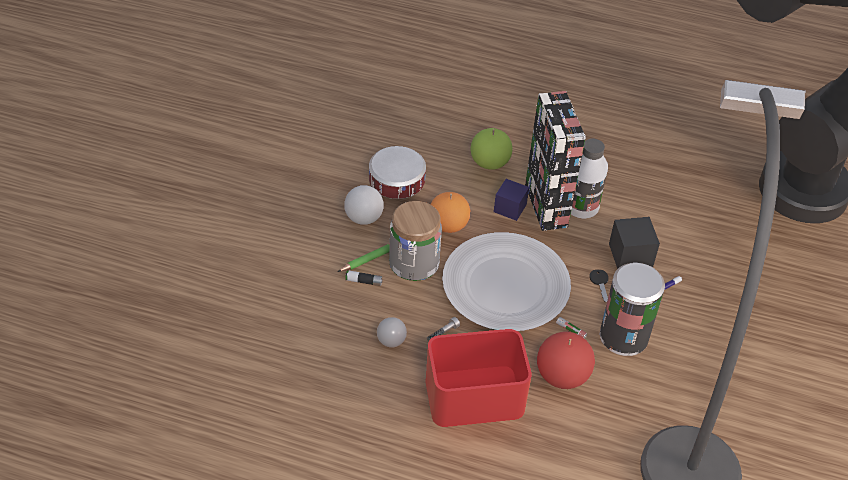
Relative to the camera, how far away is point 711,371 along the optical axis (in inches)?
60.47

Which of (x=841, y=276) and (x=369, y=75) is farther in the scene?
(x=369, y=75)

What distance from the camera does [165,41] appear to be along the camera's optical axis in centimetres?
194.8

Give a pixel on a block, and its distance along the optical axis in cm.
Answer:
(511,199), 168.1 cm

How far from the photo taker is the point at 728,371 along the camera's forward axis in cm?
128.3

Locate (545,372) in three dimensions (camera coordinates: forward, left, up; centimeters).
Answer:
(147.7, -15.5, -16.9)

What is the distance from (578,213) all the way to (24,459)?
831mm

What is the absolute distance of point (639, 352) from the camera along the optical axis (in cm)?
154.4

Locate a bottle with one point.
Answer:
[590, 180]

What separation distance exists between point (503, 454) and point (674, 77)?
0.799m

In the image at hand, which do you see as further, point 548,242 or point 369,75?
point 369,75

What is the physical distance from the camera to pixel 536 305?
1592 mm

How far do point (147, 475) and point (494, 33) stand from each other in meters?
0.985

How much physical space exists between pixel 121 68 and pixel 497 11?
0.651 m

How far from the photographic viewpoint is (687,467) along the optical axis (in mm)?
1416

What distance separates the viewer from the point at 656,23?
6.667ft

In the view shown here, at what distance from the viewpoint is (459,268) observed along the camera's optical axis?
1.624 metres

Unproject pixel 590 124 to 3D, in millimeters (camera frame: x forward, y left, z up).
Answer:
(1850, -266, 184)

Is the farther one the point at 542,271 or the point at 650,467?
the point at 542,271
